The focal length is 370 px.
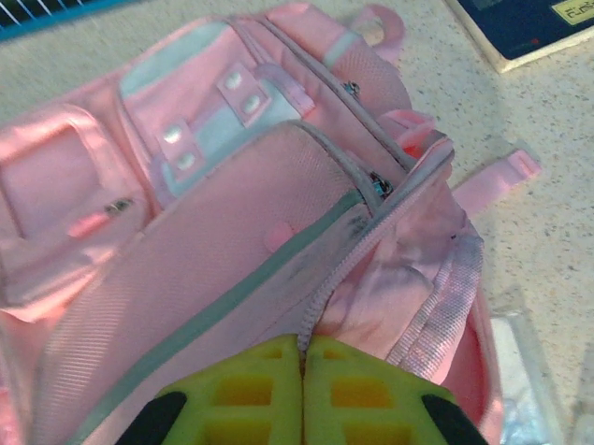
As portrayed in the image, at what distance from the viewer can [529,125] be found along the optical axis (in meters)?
0.328

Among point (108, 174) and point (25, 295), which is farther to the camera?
point (108, 174)

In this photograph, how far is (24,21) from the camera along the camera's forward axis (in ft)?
1.323

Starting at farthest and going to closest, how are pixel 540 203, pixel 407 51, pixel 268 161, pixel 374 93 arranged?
pixel 407 51
pixel 540 203
pixel 374 93
pixel 268 161

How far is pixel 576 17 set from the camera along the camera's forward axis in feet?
1.135

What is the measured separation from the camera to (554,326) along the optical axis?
0.904 feet

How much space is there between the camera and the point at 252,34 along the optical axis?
0.949ft

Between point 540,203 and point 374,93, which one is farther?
point 540,203

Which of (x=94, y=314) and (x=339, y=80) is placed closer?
(x=94, y=314)

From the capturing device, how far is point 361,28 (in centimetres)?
36.9

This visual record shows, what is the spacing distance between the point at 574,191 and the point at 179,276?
1.069 ft

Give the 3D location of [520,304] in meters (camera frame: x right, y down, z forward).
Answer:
(0.175, 0.064, 0.282)

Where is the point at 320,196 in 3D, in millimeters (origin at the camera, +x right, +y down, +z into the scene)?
(13, -14, 199)

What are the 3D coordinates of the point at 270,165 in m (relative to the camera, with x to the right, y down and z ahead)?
(-0.016, -0.034, 0.221)

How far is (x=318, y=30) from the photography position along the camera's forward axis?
287mm

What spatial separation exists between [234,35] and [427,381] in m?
0.295

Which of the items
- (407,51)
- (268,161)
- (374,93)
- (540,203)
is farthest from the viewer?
(407,51)

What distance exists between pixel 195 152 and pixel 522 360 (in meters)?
0.285

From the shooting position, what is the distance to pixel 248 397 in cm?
7.2

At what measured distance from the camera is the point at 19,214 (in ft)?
0.891

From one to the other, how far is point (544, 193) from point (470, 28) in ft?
0.589

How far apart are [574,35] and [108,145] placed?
0.426 metres

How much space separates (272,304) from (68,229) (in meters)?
0.173
